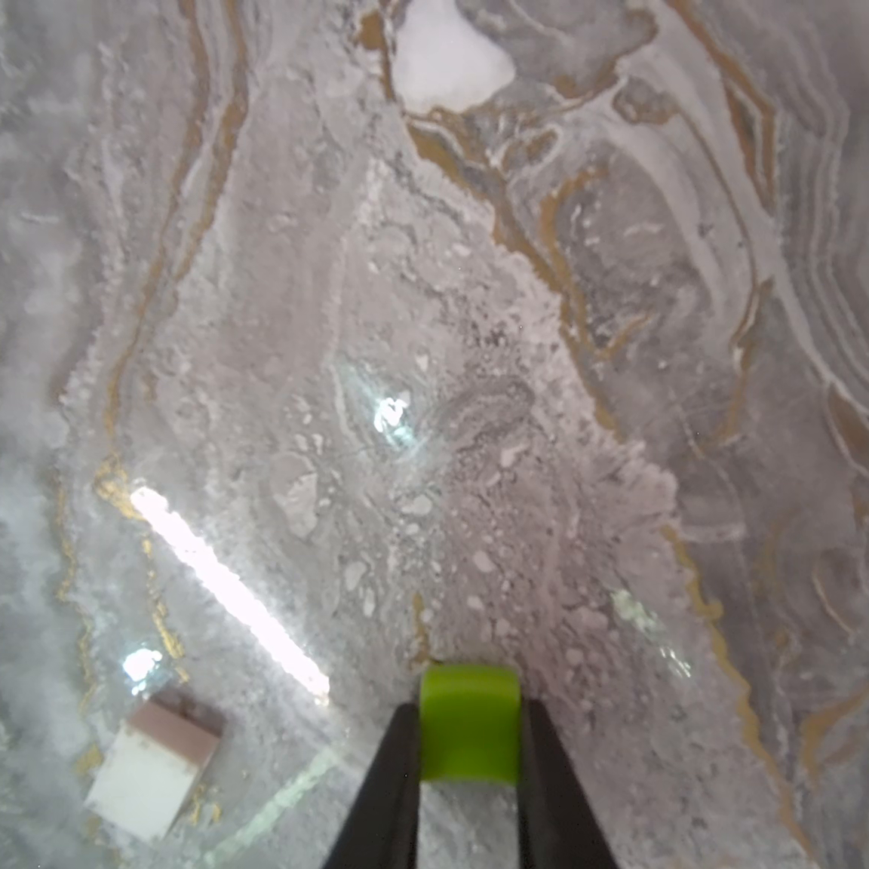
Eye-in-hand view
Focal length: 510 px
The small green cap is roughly 0.7 inches across.
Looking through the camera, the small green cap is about 3.5 inches away.
